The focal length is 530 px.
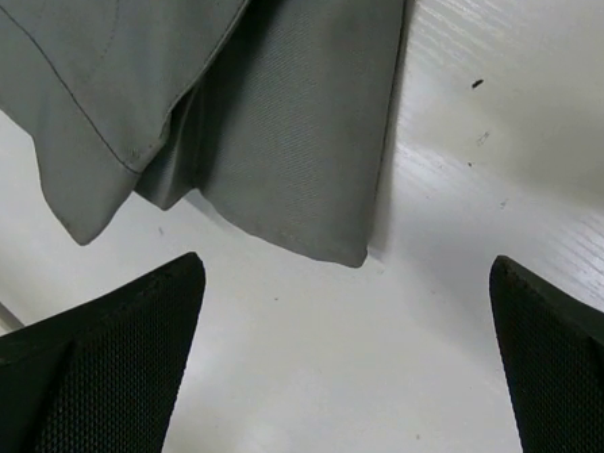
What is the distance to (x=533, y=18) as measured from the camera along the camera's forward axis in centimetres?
13.7

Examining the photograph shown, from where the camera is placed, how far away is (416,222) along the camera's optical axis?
18.8cm

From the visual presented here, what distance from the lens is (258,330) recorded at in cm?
27.0

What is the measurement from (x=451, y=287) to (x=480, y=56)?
0.084 meters

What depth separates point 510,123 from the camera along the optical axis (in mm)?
154

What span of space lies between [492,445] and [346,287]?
0.288 ft

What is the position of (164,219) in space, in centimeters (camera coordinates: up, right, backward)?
(0.4, -6.8, -27.5)

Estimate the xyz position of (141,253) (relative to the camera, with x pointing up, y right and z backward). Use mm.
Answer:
(-14, -86, -300)

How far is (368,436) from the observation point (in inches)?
10.07

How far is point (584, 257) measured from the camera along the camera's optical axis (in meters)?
0.157

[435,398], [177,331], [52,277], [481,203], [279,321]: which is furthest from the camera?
[52,277]

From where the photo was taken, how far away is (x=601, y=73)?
0.133m

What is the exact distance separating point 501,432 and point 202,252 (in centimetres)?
15.8

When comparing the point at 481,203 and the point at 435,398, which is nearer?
the point at 481,203

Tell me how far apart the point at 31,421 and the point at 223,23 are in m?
0.141

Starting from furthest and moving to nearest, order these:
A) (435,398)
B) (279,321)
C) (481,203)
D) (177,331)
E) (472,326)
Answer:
(279,321)
(435,398)
(472,326)
(481,203)
(177,331)

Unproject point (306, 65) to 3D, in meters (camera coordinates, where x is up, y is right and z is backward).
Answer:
(0.057, 0.002, -0.185)

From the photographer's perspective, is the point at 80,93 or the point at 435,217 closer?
the point at 435,217

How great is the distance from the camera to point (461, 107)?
0.160 metres

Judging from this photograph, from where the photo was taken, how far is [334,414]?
263mm

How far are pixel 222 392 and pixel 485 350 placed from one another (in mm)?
172

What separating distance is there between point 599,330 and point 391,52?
11.0cm

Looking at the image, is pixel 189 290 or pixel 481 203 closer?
pixel 189 290
